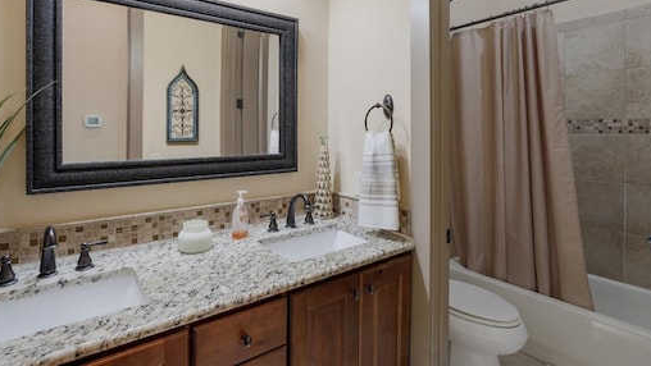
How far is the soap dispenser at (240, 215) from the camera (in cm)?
138.1
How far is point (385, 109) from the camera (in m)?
1.478
